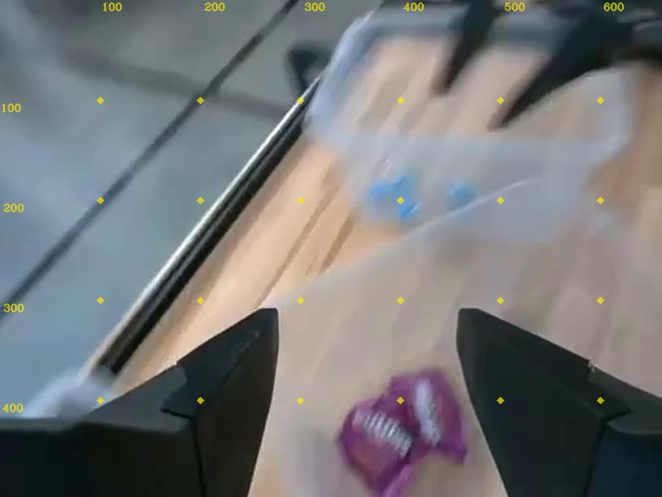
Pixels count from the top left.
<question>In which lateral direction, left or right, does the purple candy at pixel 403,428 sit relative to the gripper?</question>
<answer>right</answer>
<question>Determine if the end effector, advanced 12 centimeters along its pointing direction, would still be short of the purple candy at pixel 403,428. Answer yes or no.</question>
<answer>yes</answer>
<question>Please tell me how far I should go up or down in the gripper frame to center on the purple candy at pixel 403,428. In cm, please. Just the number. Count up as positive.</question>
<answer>-21</answer>
